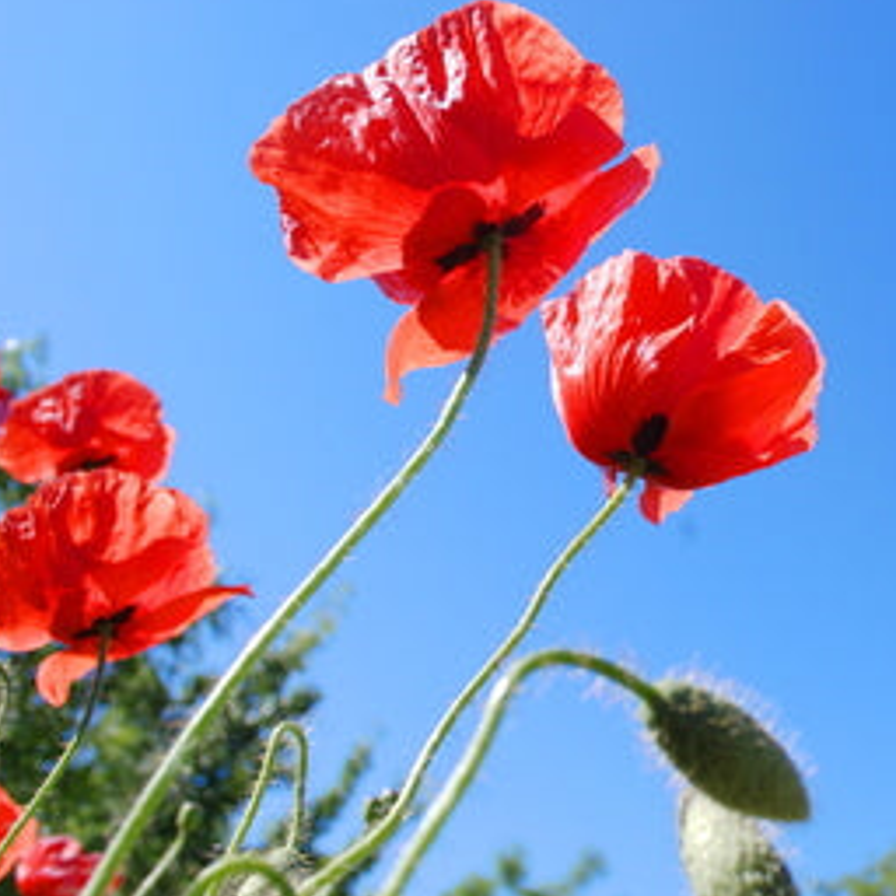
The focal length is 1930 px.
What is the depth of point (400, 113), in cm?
30.9
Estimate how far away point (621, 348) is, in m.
0.298
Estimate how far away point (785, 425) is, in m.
0.313
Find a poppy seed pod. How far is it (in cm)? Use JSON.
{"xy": [740, 883], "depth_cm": 20.5}
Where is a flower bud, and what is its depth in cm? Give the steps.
Location: (726, 754)
Edge pixels: (656, 687), (806, 817)
Size in pixels = √((806 − 656)² + (817 − 687)²) = 198 px
Actual size ≈ 2.1 cm
Distance = focal length × actual size / size in pixels = 1930 × 2.1 / 198 = 20.5 cm
